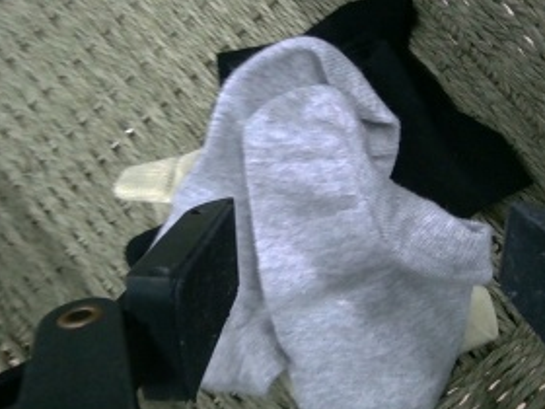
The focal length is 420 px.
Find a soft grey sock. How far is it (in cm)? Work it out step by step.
Pixel: (374, 263)
Endpoints: (259, 272), (488, 239)
Span in pixels = sqrt((488 - 259)**2 + (272 - 239)**2) = 231 px
Real span ~ 7.4 cm
Distance = focal length * real span / span in pixels = 420 * 7.4 / 231 = 13.5 cm
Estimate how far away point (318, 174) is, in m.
0.124
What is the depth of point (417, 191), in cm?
17.6
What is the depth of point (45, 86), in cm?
20.9
